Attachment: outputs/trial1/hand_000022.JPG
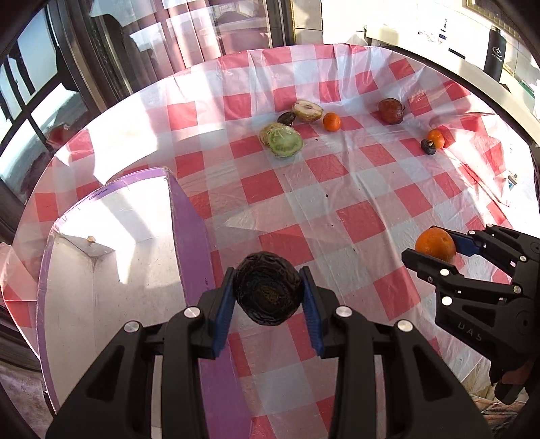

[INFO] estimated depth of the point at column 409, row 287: 214mm.
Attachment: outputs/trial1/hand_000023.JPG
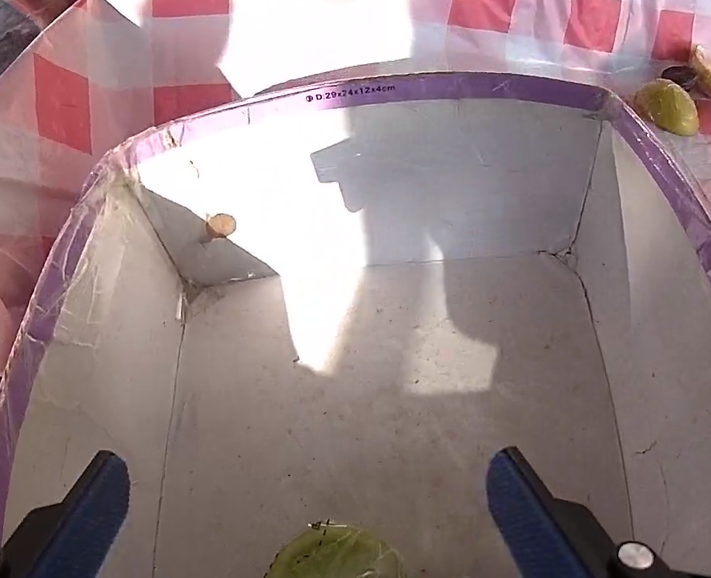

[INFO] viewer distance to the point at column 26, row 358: 155mm.
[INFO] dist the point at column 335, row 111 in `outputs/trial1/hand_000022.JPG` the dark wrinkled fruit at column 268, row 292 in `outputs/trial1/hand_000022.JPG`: 464mm.
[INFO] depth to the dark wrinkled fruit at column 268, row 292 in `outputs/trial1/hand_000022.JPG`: 100mm.
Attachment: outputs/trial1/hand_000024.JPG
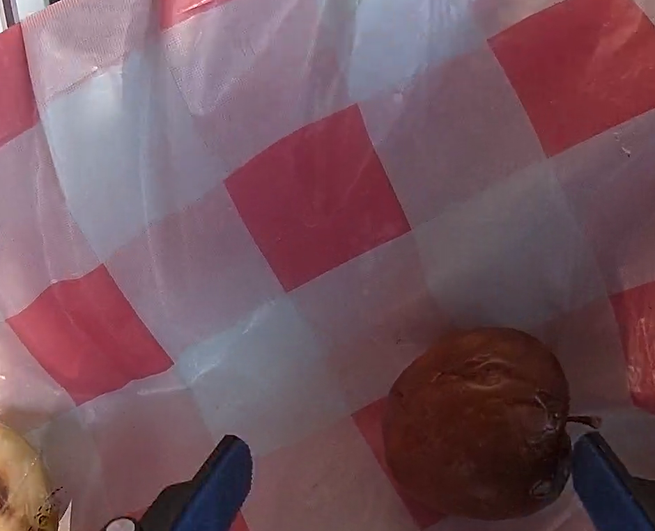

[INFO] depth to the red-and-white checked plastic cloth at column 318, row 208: 161mm.
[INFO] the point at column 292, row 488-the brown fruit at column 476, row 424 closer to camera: The brown fruit at column 476, row 424.
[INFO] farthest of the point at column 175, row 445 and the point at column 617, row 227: The point at column 175, row 445.
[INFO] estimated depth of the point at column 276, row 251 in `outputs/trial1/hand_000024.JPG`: 165mm.
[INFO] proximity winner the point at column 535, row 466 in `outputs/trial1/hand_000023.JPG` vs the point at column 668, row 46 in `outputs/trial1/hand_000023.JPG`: The point at column 535, row 466 in `outputs/trial1/hand_000023.JPG`.
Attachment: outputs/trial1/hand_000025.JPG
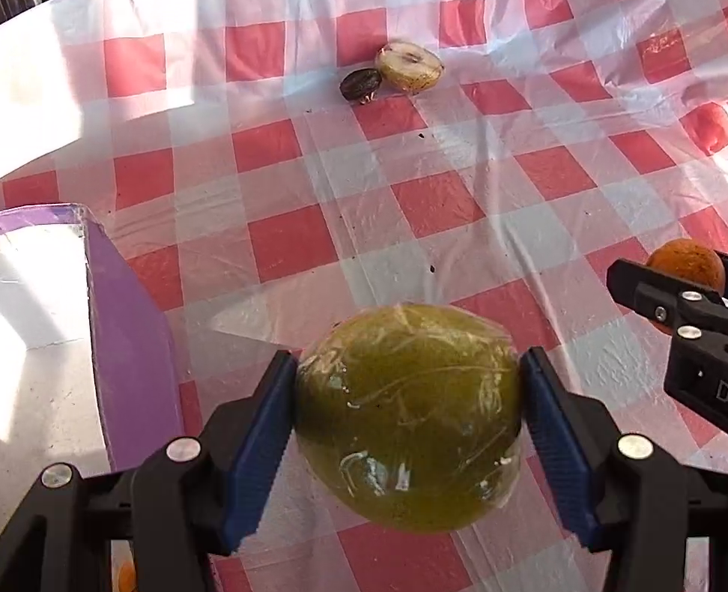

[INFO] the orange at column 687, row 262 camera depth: 143mm.
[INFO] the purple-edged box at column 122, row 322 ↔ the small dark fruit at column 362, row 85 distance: 299mm.
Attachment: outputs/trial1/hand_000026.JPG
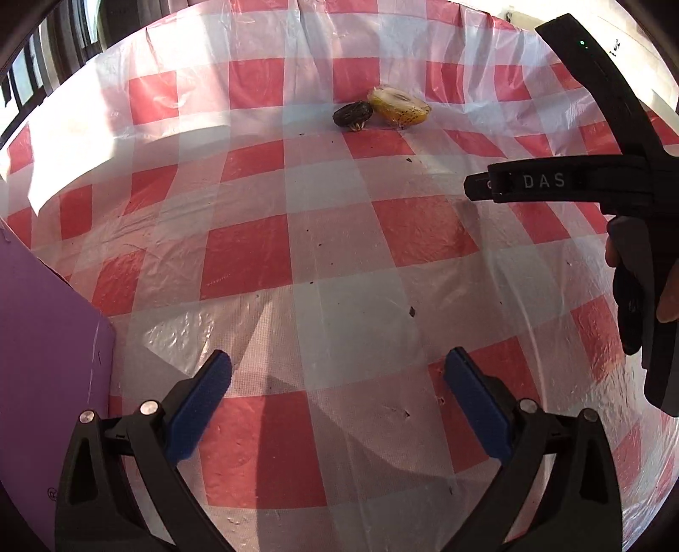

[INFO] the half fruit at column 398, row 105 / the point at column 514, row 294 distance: 196mm.
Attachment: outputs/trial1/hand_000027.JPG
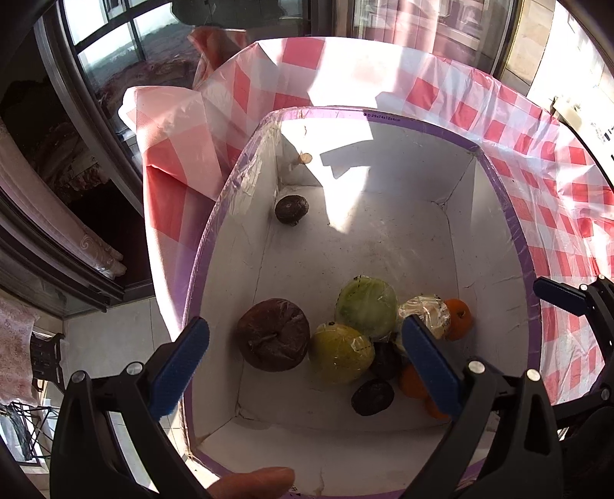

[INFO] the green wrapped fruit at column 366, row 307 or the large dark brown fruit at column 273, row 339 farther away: The green wrapped fruit.
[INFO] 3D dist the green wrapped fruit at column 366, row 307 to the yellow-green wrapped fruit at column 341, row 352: 49mm.
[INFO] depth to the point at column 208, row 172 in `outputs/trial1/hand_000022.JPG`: 357mm.
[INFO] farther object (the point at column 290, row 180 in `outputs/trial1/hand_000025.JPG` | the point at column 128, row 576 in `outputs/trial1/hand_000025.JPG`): The point at column 290, row 180 in `outputs/trial1/hand_000025.JPG`.
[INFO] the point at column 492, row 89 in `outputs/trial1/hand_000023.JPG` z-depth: 208mm.
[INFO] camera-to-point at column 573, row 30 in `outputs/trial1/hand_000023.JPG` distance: 368mm.
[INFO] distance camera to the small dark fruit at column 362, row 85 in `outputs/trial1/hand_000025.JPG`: 387mm.
